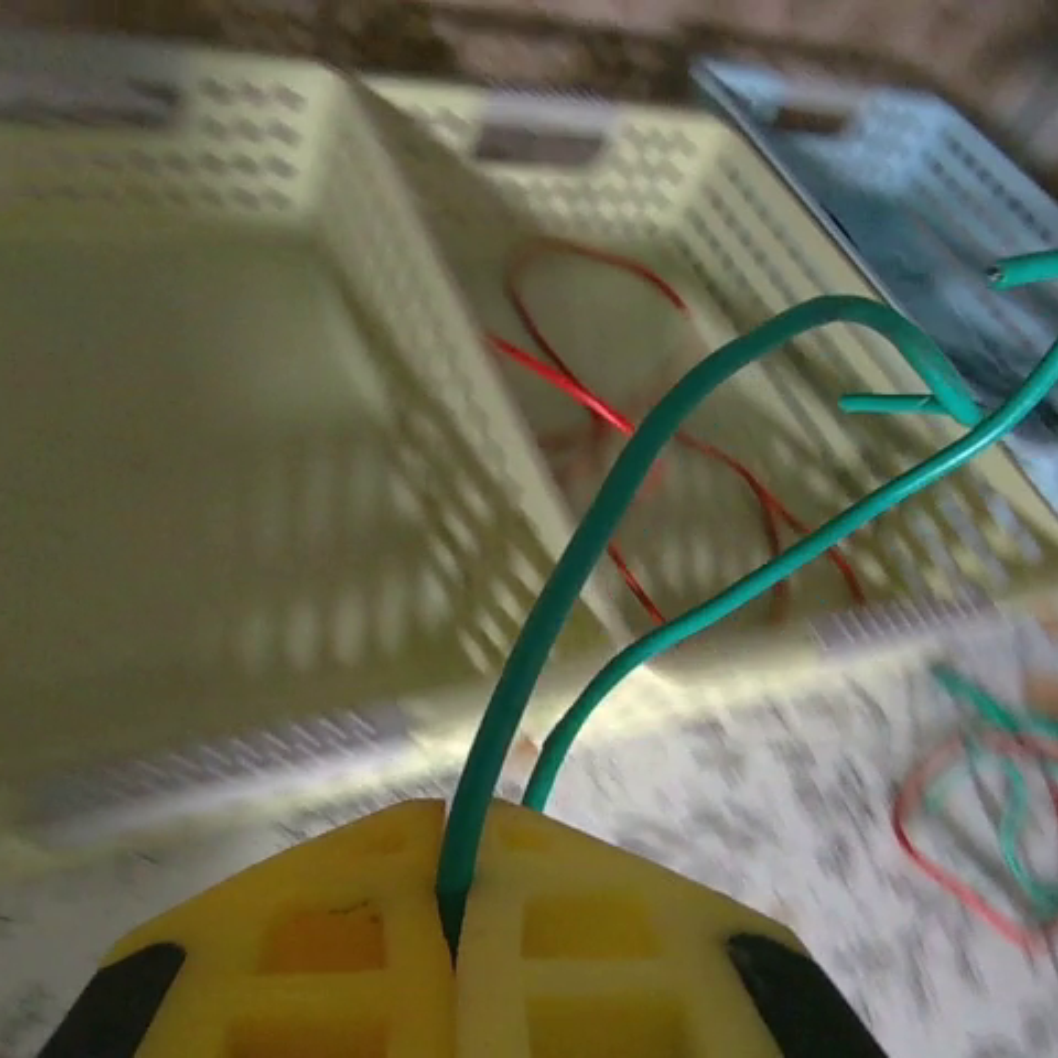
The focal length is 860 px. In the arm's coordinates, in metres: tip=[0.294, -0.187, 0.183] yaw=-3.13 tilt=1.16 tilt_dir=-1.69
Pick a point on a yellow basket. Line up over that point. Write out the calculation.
Yellow basket: at (135, 457)
Where the gripper would land: (456, 844)
Offset right in the image ≈ -0.072 m
Offset up in the image ≈ 0.186 m
Image right, in the arm's axes = (cos(yaw), sin(yaw)) = (cos(-3.13), sin(-3.13)) = (-1.000, -0.012)
Image up, in the arm's axes = (-sin(yaw), cos(yaw)) = (0.012, -1.000)
Move = offset right × image right + offset up × image up = -0.072 × (-1.000, -0.012) + 0.186 × (0.012, -1.000) = (0.074, -0.185) m
New position = tip + move = (0.294, -0.187) + (0.074, -0.185) = (0.368, -0.372) m
Length of the move = √(0.074² + (-0.185)²) = 0.199 m
Lined up already (within 0.02 m)? 0.199 ≥ 0.02, so no
